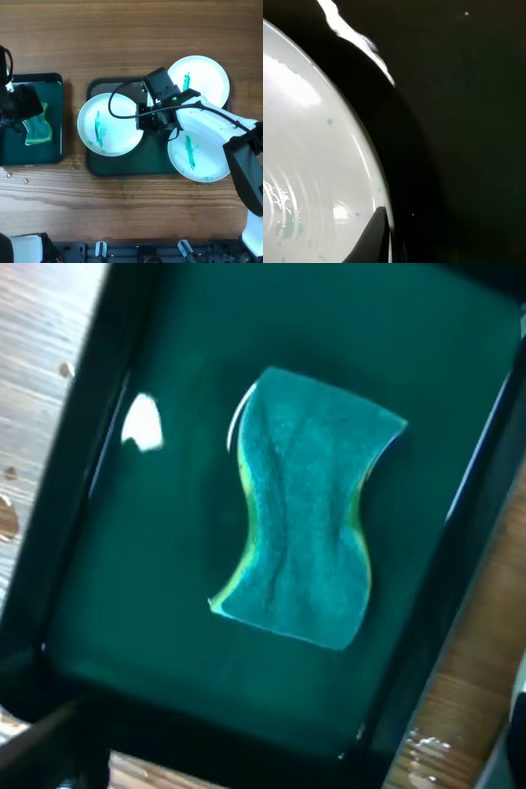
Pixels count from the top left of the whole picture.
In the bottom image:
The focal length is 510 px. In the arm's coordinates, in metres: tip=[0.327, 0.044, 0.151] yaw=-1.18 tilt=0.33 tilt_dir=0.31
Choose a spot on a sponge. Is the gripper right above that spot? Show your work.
Sponge: pixel (301, 510)
Where the gripper would land: (300, 584)
Gap right in the image ≈ 0.001 m
Gap up in the image ≈ 0.033 m
Image right, in the arm's axes = (cos(yaw), sin(yaw)) = (cos(-1.18), sin(-1.18)) = (0.381, -0.925)
Image up, in the arm's axes = (-sin(yaw), cos(yaw)) = (0.925, 0.381)
Move = gap right × image right + gap up × image up = 0.001 × (0.381, -0.925) + 0.033 × (0.925, 0.381) = (0.031, 0.012) m
New position = tip + move = (0.327, 0.044) + (0.031, 0.012) = (0.358, 0.056) m
Length of the move = √(0.031² + 0.012²) = 0.033 m
Lined up (within 0.02 m)? 0.033 ≥ 0.02, so no
